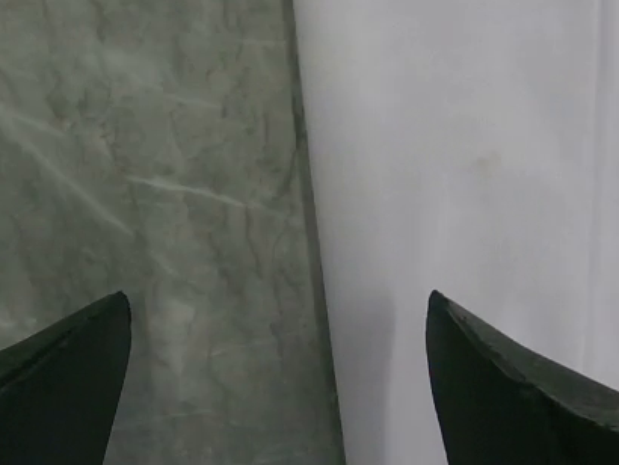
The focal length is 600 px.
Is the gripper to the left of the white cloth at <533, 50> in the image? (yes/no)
yes
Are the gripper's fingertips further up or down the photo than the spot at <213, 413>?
up
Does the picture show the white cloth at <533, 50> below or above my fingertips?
above
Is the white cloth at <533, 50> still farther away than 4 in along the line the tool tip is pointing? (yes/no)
no
